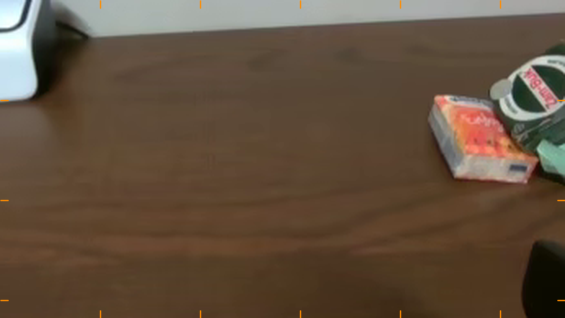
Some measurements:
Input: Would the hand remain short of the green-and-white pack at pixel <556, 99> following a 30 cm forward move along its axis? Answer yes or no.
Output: No.
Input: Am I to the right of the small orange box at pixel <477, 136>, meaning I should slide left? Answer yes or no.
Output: No.
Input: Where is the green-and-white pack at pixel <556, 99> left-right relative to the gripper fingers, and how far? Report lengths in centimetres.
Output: Right: 20 cm.
